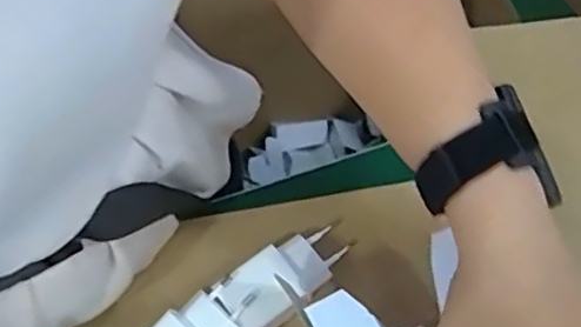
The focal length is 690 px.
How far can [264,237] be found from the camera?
0.46 metres

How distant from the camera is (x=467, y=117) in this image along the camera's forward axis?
0.30 m

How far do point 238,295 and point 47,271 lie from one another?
0.364 ft

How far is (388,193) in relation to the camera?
0.45m

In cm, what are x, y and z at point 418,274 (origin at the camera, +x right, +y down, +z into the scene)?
(8.2, 7.1, 43.1)

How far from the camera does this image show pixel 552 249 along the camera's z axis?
0.30m

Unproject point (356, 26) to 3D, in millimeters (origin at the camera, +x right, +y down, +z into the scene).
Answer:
(31, -61, 315)

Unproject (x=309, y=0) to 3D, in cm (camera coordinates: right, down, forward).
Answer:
(1.1, -7.3, 32.3)

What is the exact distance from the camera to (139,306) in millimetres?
447

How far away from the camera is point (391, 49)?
0.31 metres

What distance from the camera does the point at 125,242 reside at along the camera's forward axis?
36.3 cm

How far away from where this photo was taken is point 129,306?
1.466 feet

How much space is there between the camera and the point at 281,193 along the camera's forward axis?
0.47 metres
